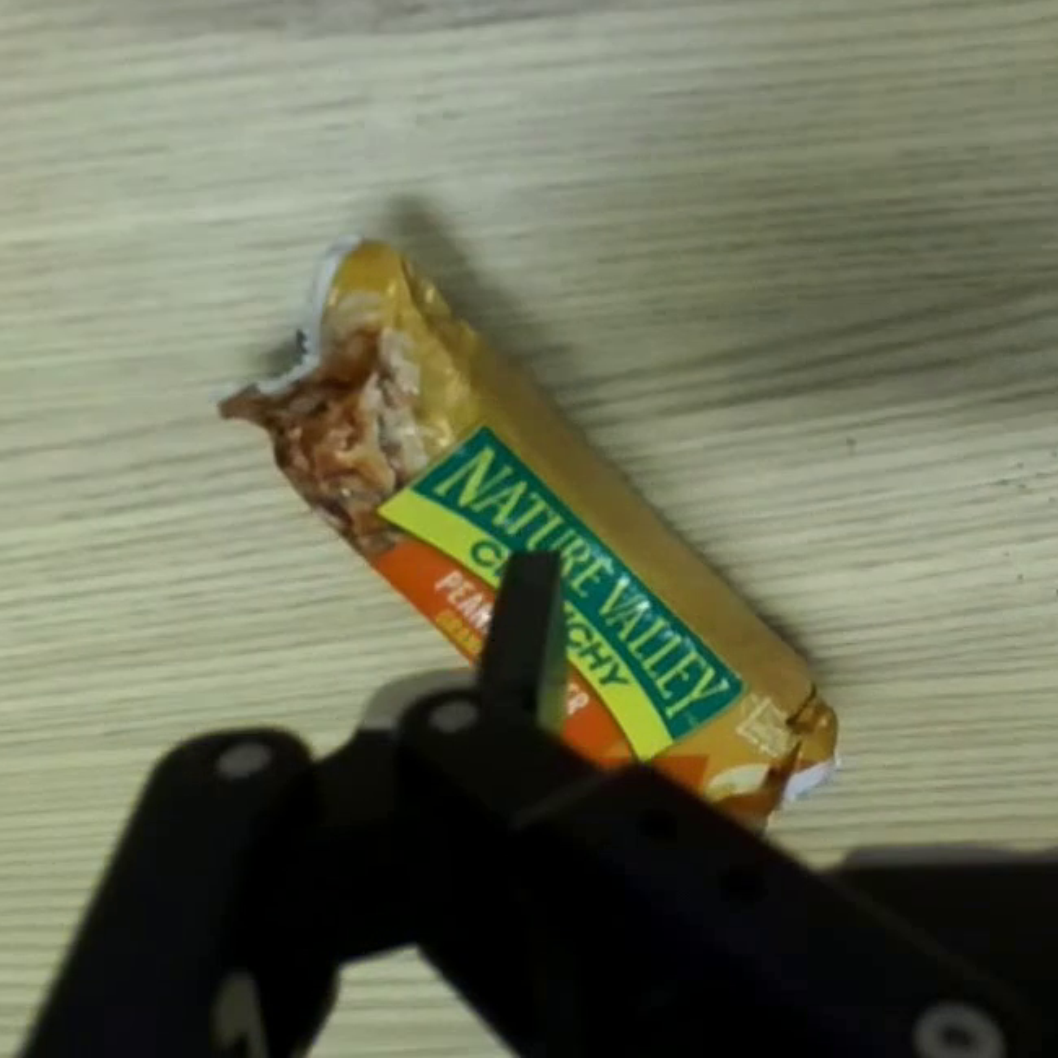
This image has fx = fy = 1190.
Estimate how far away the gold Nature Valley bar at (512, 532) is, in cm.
22.1
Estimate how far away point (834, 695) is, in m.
0.24
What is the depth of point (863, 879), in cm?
9.8
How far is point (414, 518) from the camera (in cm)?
20.7
